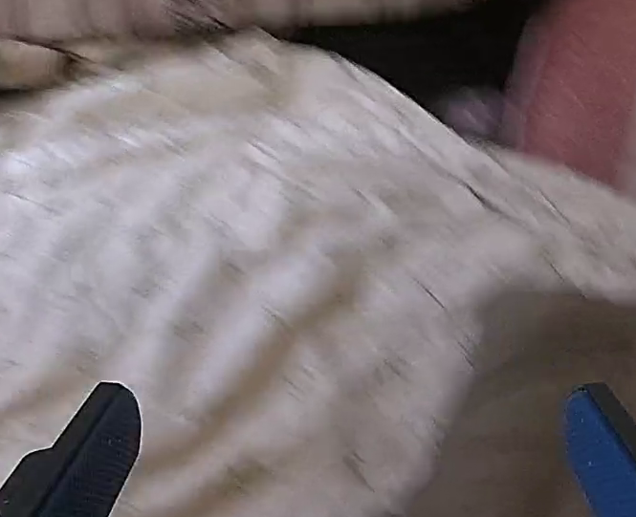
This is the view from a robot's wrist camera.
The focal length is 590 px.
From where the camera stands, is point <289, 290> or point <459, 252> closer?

point <289, 290>

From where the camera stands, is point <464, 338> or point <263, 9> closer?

point <464, 338>

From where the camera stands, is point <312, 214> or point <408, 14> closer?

point <312, 214>

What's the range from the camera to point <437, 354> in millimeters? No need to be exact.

about 327 millimeters

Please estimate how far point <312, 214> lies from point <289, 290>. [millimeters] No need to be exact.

about 78 millimeters

